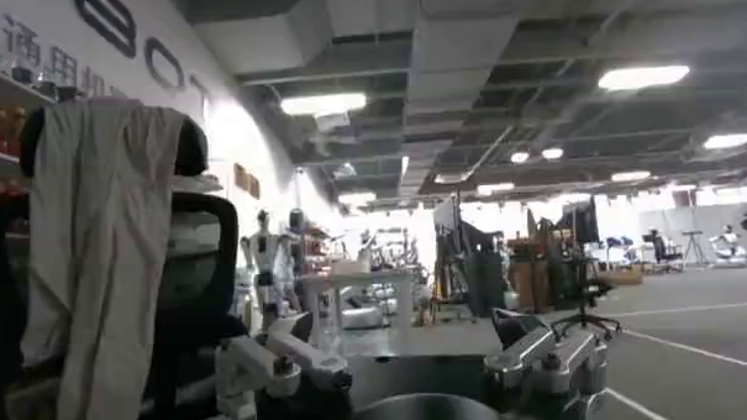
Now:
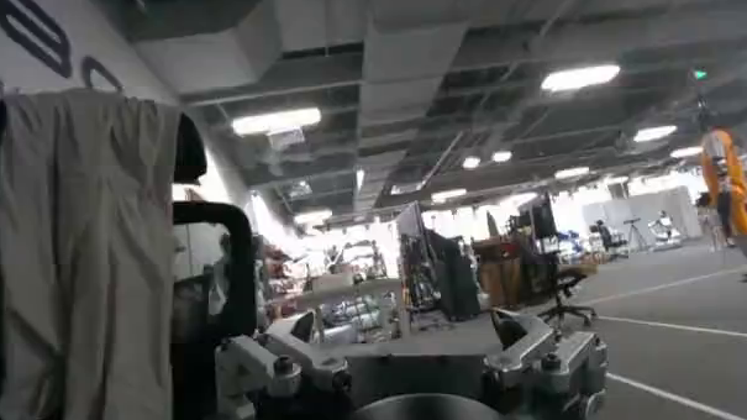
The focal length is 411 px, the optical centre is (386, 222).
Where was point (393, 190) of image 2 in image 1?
[437, 179]
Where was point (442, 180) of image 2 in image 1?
[488, 173]
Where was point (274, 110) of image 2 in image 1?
[322, 93]
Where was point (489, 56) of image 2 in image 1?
[546, 49]
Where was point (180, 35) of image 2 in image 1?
[238, 17]
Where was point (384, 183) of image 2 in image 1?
[429, 171]
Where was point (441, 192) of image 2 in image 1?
[487, 184]
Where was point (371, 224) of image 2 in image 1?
[414, 209]
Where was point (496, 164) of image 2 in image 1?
[546, 161]
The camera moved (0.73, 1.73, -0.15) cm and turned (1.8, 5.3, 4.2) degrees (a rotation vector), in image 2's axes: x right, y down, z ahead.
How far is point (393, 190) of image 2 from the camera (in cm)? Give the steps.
In image 1: (437, 179)
Lens distortion: small
With the camera's turn undone = (437, 179) rotated by (-1.8, -5.3, -4.2) degrees = (396, 190)
Parallax in x = 396 - 393 = 3 px, too small to triangulate
Depth by eye ≈ 341.4 cm
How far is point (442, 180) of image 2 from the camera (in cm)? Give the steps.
In image 1: (488, 173)
Lens distortion: small
With the camera's turn undone = (488, 173) rotated by (-1.8, -5.3, -4.2) degrees = (445, 181)
Parallax in x = 445 - 442 = 3 px, too small to triangulate
Depth by eye ≈ 343.0 cm
